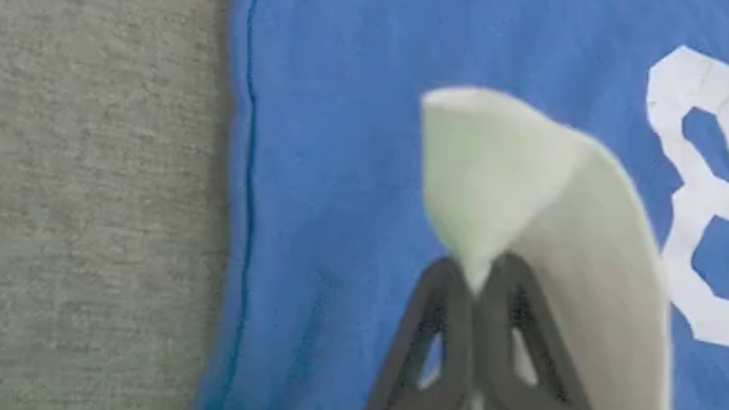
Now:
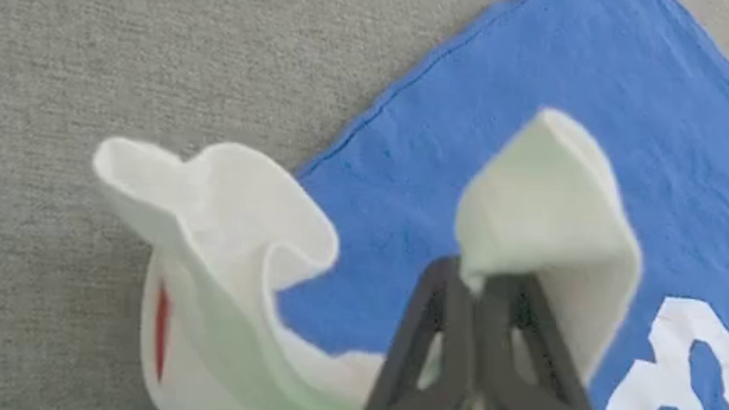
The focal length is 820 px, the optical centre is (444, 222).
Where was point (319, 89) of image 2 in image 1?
hidden
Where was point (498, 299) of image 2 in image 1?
on the gripper
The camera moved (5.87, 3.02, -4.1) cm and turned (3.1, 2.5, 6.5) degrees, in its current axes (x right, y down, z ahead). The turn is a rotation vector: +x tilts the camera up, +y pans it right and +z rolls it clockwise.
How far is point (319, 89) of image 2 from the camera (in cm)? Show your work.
Same point in image 1: hidden, so can't triangulate
Estimated depth ≈ 24.3 cm
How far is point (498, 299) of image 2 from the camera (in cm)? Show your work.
Same point in image 1: it moves with the camera, so can't triangulate
Estimated depth ≈ 9.0 cm
